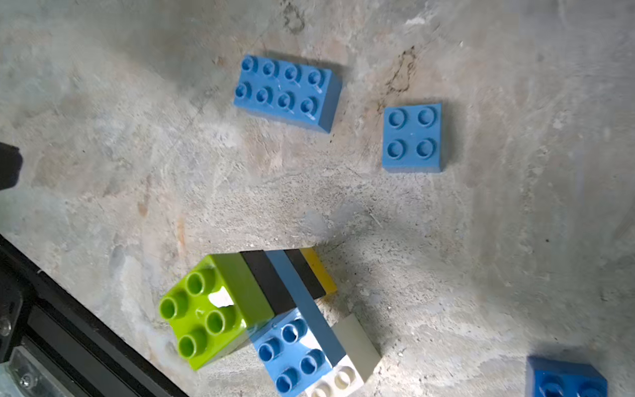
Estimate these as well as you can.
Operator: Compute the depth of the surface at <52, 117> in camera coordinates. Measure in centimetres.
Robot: ~31.7 centimeters
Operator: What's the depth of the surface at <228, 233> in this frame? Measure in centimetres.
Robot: ~24.5 centimeters
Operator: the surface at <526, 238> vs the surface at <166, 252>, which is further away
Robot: the surface at <166, 252>
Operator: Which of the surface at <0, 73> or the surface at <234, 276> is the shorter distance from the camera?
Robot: the surface at <234, 276>
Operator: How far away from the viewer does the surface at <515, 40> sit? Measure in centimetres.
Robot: ~18.5 centimeters
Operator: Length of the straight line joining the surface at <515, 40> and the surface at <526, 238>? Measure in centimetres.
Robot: ~10.2 centimeters
